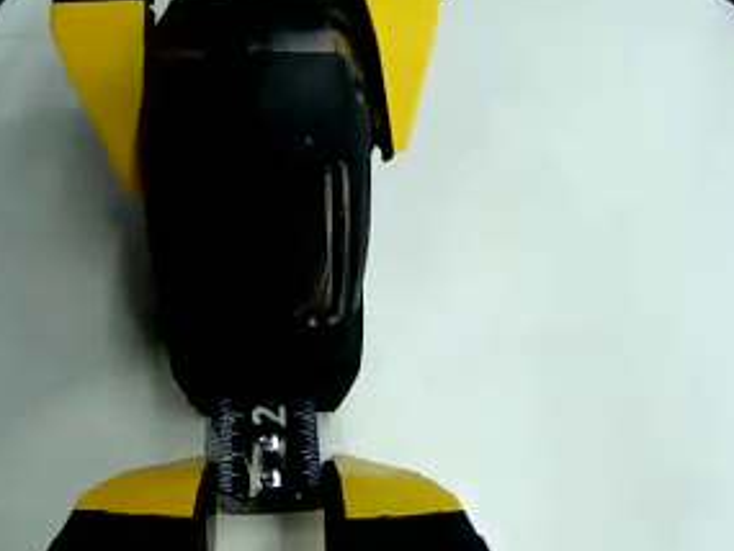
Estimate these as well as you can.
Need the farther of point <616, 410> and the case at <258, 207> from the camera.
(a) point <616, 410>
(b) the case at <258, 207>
a
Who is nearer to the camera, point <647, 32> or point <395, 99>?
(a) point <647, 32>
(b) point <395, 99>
b
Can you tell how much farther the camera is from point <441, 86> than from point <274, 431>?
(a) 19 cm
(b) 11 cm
b
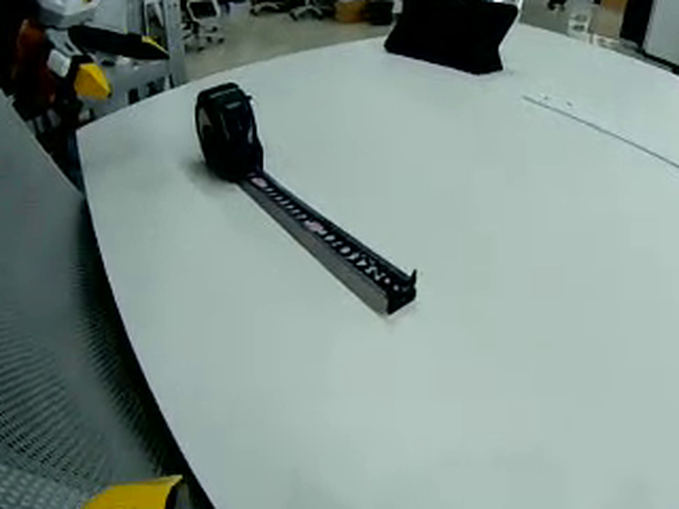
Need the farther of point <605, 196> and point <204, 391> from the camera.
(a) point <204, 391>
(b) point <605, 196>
b
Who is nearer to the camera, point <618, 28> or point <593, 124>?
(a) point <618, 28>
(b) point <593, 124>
b
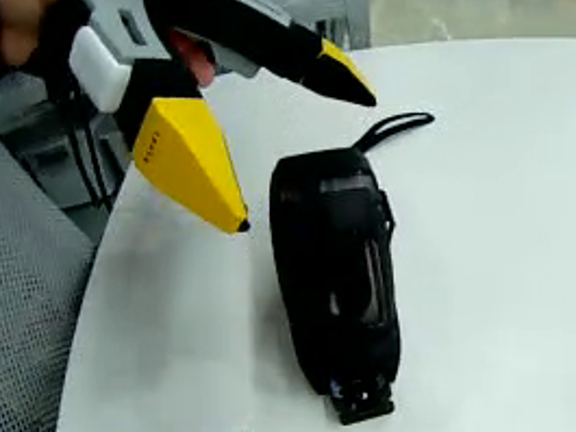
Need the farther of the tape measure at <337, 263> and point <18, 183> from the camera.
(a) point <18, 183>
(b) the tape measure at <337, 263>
a
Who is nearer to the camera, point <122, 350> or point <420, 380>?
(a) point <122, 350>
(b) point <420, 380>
b
